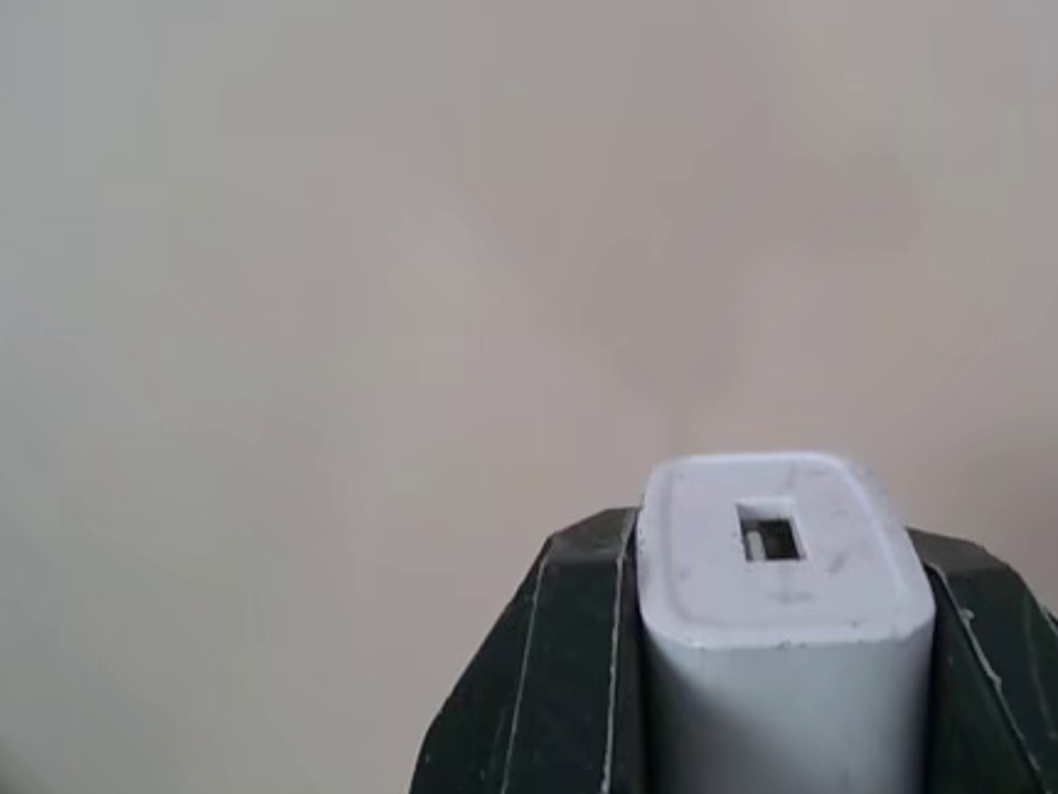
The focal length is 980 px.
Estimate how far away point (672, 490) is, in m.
0.09
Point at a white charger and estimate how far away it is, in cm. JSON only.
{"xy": [778, 650], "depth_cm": 6.9}
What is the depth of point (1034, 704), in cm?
6.5
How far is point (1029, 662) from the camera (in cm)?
6.9
